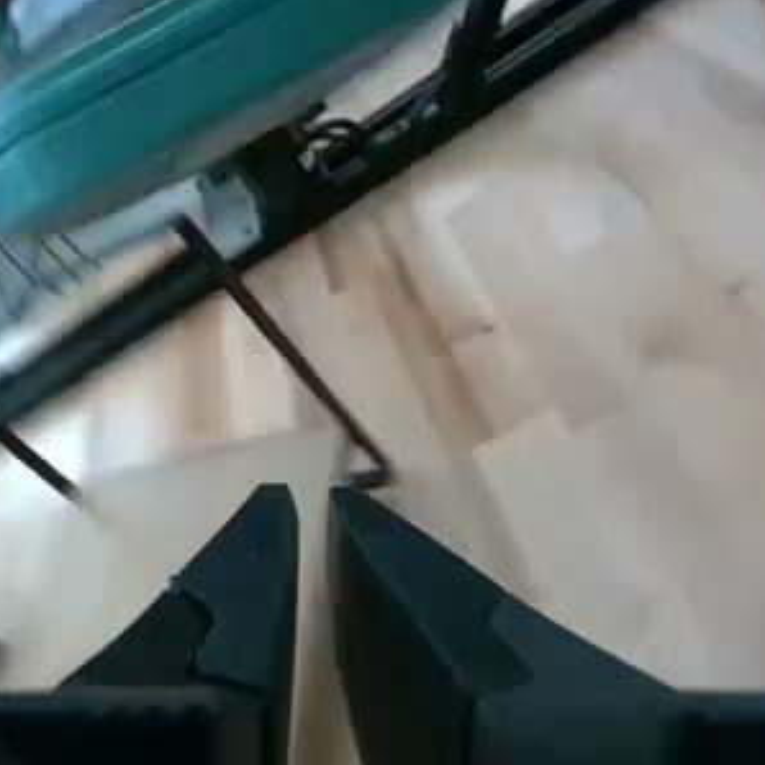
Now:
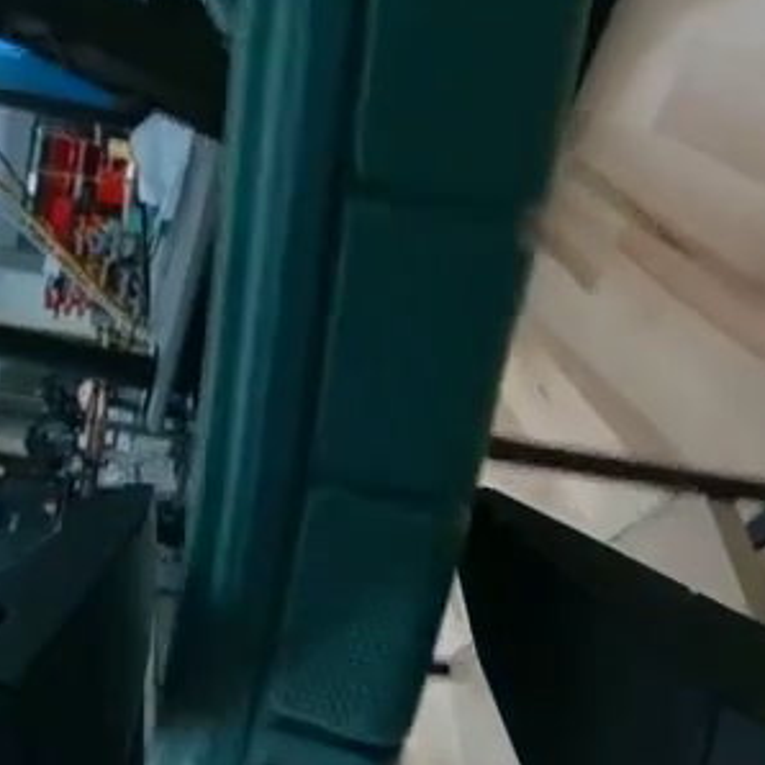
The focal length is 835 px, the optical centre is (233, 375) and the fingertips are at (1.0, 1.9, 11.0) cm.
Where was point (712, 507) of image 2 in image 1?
[341, 441]
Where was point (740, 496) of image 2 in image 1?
[362, 447]
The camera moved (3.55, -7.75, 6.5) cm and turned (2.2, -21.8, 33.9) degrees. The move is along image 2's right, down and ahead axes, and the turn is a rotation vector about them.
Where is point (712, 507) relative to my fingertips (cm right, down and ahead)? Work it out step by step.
Match in image 1: (341, 441)
Lens distortion: small
With the camera's turn undone = (341, 441) rotated by (-2.2, 21.8, -33.9) degrees = (712, 300)
Shift in y = 300 − 507 = -207 px
Pixels from centre = 300 − 375 = -75 px
Depth = (focal length × move down − pixels from centre × move ahead) / shift = (835 × (-7.75) − (-75) × 6.5) / (-207) = (-6471.25 − (-487.5)) / (-207) = -5983.75 / (-207) = 28.9 cm
Right of the camera ≈ 16.8 cm
Down from the camera ≈ 4.6 cm
From the fingertips = (right, down, depth) − fingertips = (16.8, 4.6, 28.9) − (1.0, 1.9, 11.0) = (15.8, 2.7, 17.9) cm
Between the fingers? no
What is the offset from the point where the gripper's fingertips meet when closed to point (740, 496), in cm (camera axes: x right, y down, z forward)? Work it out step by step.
Match in image 1: (362, 447)
Lens distortion: small
With the camera's turn undone = (362, 447) rotated by (-2.2, 21.8, -33.9) degrees = (740, 292)
Shift in y = 292 − 496 = -204 px
Pixels from centre = 292 − 375 = -83 px
Depth = (focal length × move down − pixels from centre × move ahead) / shift = (835 × (-7.75) − (-83) × 6.5) / (-204) = (-6471.25 − (-539.5)) / (-204) = -5931.75 / (-204) = 29.1 cm
Right of the camera ≈ 17.9 cm
Down from the camera ≈ 4.3 cm
From the fingertips = (right, down, depth) − fingertips = (17.9, 4.3, 29.1) − (1.0, 1.9, 11.0) = (16.9, 2.4, 18.1) cm
Between the fingers? no
